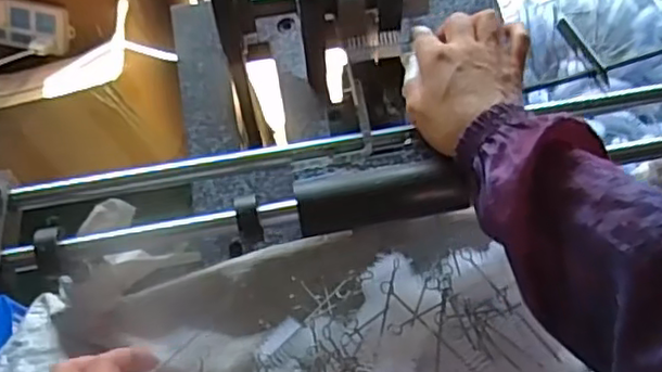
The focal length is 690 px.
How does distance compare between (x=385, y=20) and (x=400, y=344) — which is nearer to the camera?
(x=400, y=344)

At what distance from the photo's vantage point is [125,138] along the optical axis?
1.141 meters

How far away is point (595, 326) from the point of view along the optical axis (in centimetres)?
40.5

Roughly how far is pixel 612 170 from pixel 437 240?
0.201 m

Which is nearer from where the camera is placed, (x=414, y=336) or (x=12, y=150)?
(x=414, y=336)

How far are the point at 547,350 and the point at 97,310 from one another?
0.356m

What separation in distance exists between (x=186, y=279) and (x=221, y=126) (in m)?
0.158

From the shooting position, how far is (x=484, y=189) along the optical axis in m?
0.423

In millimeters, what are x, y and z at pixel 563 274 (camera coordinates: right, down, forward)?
(141, 55, 408)

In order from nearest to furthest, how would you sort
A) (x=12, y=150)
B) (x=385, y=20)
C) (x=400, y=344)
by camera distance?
(x=400, y=344)
(x=385, y=20)
(x=12, y=150)

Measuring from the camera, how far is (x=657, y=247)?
1.151ft

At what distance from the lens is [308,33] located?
0.573 meters

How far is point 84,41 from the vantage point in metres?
1.253

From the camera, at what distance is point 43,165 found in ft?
3.873

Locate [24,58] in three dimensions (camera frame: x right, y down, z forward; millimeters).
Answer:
(-513, -209, 1210)

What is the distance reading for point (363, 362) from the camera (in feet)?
1.536

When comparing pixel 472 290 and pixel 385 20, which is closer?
pixel 472 290

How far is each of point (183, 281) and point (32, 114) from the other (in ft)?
2.223

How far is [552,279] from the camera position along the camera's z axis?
41.3cm

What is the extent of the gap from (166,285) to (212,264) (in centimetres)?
4.1

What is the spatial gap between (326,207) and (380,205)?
39 millimetres

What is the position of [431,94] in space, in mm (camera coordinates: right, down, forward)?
(68, -59, 469)

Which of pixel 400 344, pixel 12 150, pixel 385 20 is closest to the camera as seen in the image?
pixel 400 344
